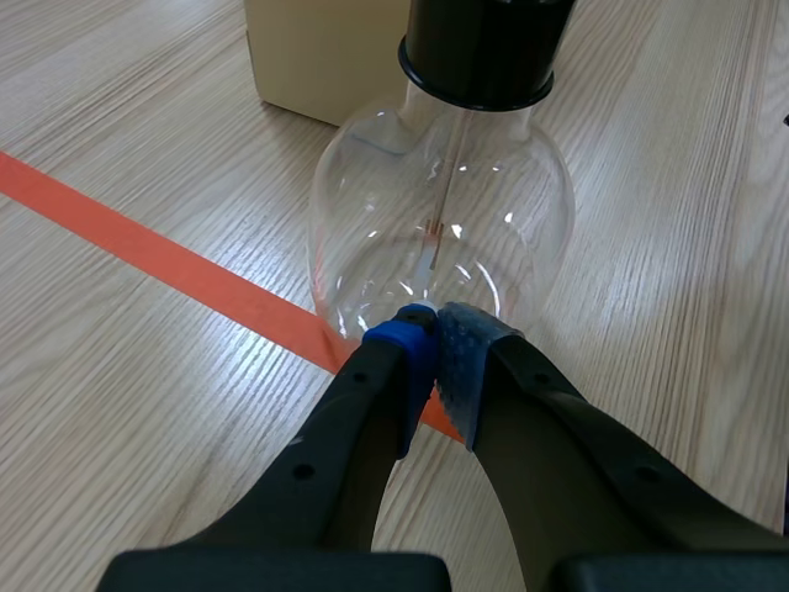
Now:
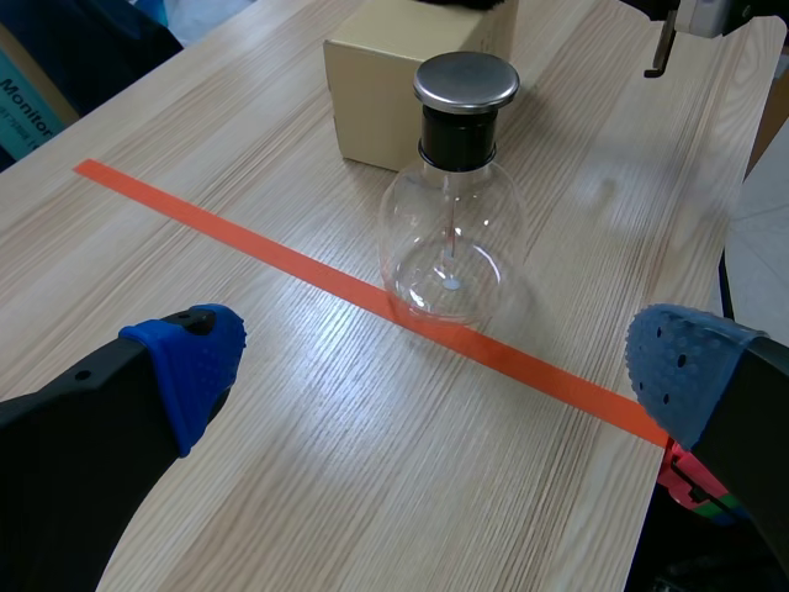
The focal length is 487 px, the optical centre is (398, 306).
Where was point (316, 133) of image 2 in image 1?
[224, 64]
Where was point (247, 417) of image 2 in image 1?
[51, 555]
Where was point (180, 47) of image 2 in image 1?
out of view
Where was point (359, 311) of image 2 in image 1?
[273, 350]
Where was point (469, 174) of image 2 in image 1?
[493, 121]
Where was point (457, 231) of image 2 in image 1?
[454, 227]
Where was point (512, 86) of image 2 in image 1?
out of view
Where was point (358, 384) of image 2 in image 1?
hidden
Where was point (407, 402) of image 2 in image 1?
hidden
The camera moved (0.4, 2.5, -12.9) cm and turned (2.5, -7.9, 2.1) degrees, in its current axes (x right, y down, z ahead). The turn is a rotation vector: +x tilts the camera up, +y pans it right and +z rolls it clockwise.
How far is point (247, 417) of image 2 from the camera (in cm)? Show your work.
Same point in image 1: (51, 555)
Lens distortion: small
Corrected for the turn = (51, 555) rotated by (-2.5, 7.9, -2.1) degrees = (146, 571)
Shift in y = 571 - 417 = 154 px
Pixels from centre = 571 - 306 = 265 px
Depth = (focal length · move down - pixels from centre · move ahead) / shift = (487 · 2.5 - 265 · (-12.9)) / 154 = (1217.5 - (-3418.5)) / 154 = 4636 / 154 = 30.1 cm
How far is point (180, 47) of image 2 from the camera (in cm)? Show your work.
Same point in image 1: out of view, so can't triangulate
Depth by eye ≈ 68.6 cm
